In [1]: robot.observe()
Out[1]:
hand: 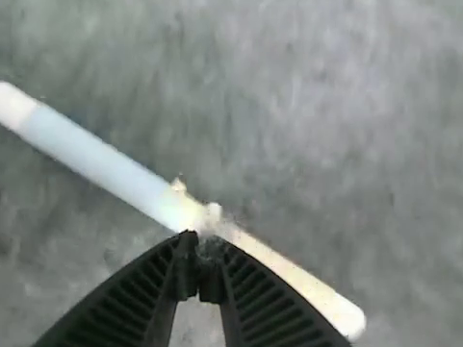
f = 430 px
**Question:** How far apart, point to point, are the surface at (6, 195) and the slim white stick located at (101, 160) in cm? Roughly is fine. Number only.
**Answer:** 3

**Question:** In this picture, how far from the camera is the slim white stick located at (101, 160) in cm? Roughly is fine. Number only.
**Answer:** 14

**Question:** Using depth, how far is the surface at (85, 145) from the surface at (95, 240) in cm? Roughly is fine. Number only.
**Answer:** 3

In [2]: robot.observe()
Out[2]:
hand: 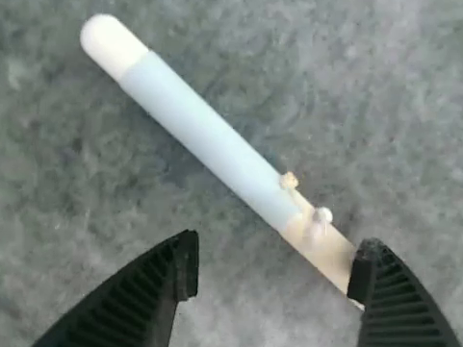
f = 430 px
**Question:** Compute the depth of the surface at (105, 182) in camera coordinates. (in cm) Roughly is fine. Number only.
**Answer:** 12

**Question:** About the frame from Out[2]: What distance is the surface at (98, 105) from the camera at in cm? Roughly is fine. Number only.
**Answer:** 11

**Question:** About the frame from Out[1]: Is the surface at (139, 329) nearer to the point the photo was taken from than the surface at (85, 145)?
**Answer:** yes

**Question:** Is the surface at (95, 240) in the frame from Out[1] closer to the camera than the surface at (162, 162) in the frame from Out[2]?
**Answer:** no

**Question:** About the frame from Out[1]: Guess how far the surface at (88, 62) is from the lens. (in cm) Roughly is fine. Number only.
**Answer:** 14

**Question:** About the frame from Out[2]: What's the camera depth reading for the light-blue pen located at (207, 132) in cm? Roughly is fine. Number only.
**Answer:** 11

